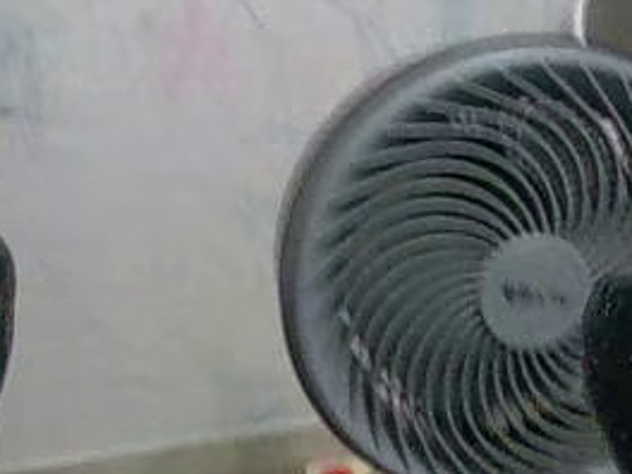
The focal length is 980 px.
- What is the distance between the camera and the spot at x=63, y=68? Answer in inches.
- Roughly 45.4in from the viewpoint.
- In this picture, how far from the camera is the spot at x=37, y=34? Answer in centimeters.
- 113.4cm or so.
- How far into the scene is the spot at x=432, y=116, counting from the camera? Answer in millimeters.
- That's 488mm.
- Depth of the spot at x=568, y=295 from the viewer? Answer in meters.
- Somewhere near 0.513m.
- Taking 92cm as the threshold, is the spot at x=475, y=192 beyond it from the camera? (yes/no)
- no
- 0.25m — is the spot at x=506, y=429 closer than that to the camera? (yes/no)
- no
